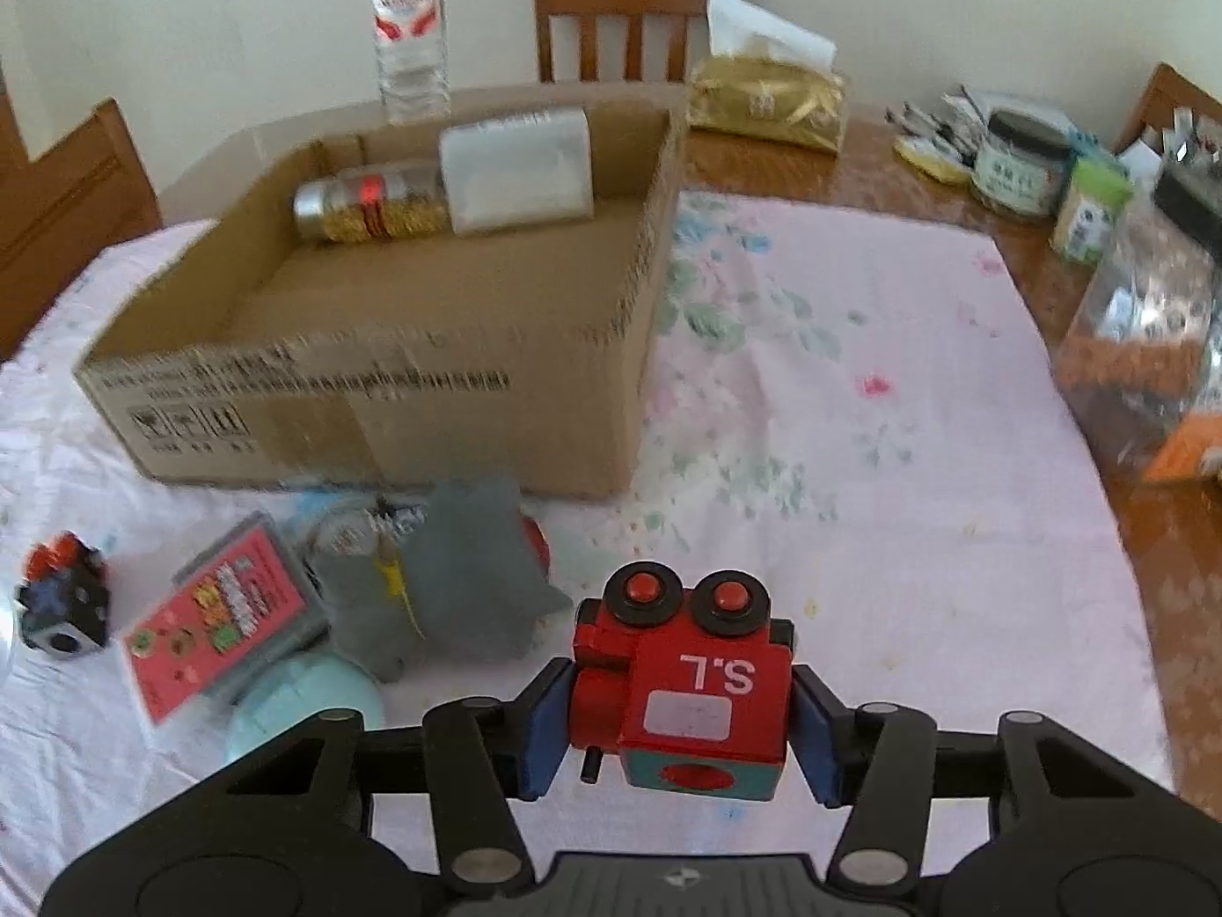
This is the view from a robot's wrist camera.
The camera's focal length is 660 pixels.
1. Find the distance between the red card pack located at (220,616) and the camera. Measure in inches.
Around 7.4 in
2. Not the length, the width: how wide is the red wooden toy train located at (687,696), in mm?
Around 43 mm
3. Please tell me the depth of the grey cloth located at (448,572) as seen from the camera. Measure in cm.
Around 18.5 cm
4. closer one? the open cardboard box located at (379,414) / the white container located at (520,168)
The open cardboard box
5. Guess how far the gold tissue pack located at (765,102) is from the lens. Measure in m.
Around 0.452 m
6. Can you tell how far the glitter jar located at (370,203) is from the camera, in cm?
Around 31.6 cm
